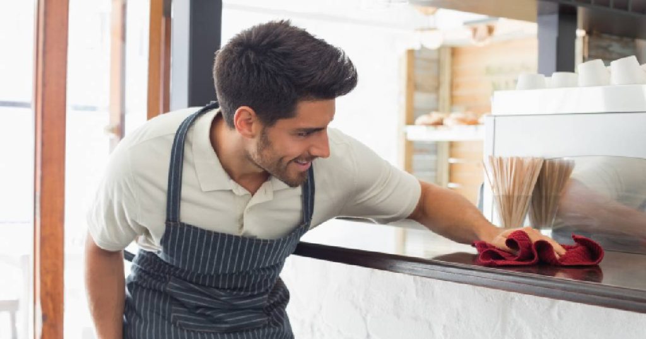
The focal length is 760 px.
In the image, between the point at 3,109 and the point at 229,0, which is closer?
the point at 3,109

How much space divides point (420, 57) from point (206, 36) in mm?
5226

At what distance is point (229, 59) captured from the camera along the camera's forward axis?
1.60m

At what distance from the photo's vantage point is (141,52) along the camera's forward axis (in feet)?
10.5

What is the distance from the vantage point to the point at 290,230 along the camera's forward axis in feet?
5.78

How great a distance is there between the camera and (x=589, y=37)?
3723 mm

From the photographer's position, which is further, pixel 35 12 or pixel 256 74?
pixel 35 12

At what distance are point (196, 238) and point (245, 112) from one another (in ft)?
1.00

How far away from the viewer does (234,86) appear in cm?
159

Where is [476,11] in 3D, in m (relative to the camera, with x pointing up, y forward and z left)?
(0.67, 3.19, -0.65)

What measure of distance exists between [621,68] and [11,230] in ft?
7.67

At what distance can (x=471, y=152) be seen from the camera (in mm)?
7359

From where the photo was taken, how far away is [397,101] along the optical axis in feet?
23.9

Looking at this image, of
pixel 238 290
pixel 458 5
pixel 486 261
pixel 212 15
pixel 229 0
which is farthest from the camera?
pixel 229 0

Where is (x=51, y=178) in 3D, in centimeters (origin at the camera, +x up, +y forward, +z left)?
(-3, 289, 104)

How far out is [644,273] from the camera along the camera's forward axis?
4.71 ft

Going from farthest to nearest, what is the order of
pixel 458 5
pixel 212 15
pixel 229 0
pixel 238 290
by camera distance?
pixel 229 0, pixel 458 5, pixel 212 15, pixel 238 290

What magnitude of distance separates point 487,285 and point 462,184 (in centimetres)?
616

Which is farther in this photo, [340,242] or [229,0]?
[229,0]

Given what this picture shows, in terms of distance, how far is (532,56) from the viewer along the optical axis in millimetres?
6941

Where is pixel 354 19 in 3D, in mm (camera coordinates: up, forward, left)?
(1332, 6688, -282)

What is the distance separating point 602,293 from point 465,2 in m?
2.03

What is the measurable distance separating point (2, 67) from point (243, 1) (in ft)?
11.2
